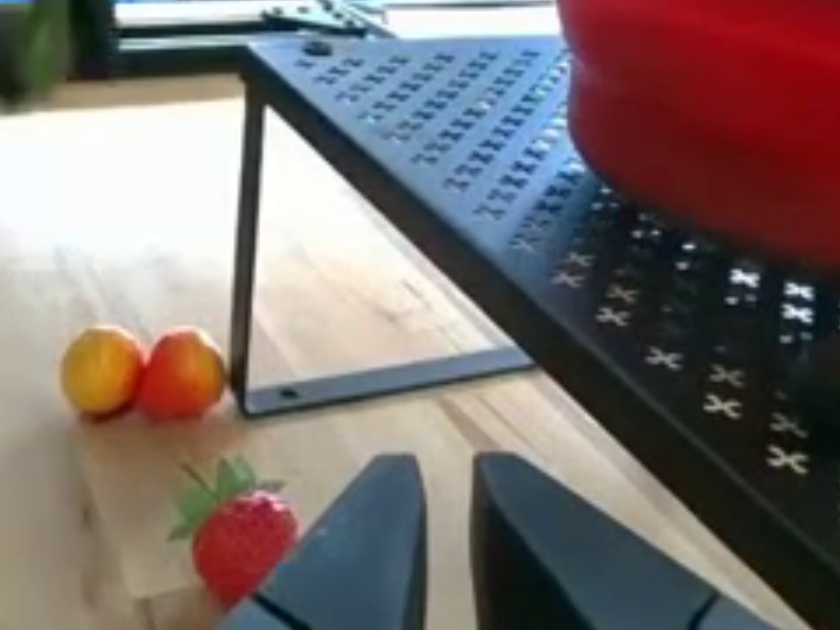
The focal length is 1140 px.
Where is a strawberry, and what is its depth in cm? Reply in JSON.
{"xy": [236, 519], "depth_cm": 32.3}
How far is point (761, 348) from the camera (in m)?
0.206
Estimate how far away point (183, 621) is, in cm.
32.1
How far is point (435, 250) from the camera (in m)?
0.255
